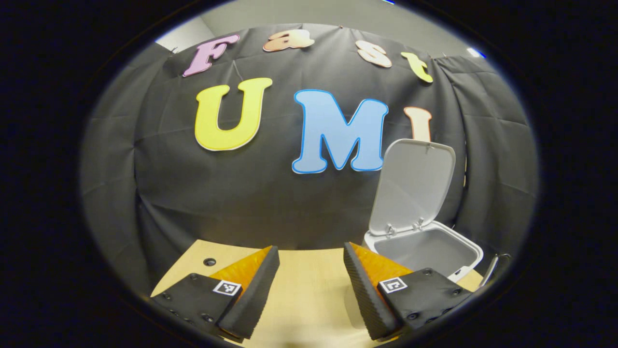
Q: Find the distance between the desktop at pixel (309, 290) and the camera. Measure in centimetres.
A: 36.0 centimetres
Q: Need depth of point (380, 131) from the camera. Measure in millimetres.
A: 487 millimetres
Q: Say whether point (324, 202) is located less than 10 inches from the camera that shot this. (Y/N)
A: N
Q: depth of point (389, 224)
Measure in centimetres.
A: 23.1 centimetres
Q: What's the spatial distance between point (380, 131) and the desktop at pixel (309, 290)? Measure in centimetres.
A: 65.3 centimetres
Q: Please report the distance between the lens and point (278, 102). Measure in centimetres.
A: 45.3 centimetres
